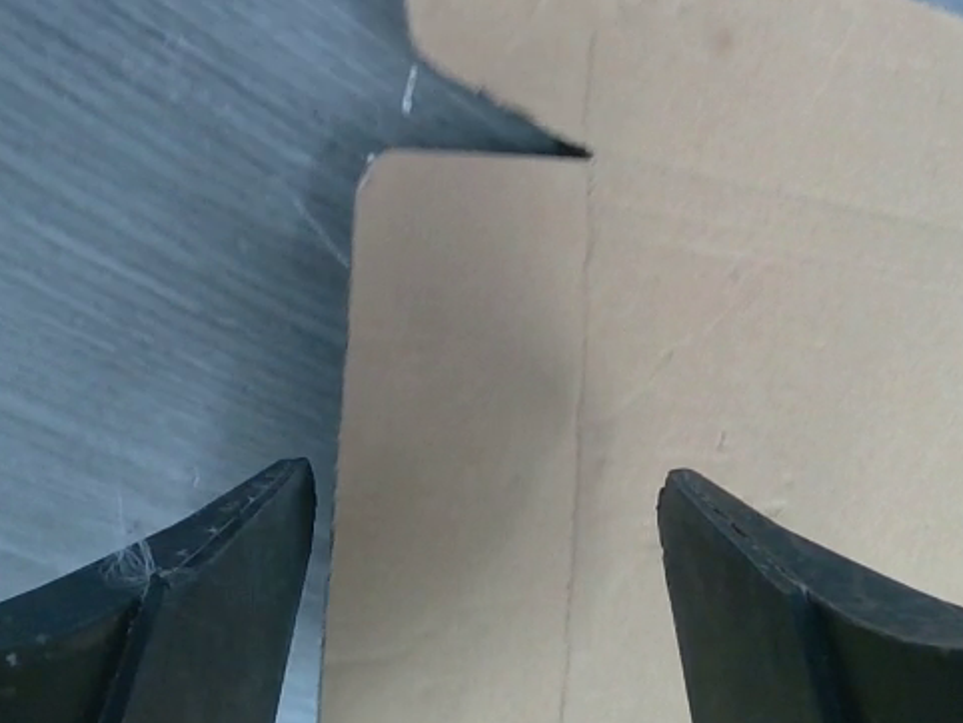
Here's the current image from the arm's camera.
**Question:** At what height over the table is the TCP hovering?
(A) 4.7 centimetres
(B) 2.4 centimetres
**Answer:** (A) 4.7 centimetres

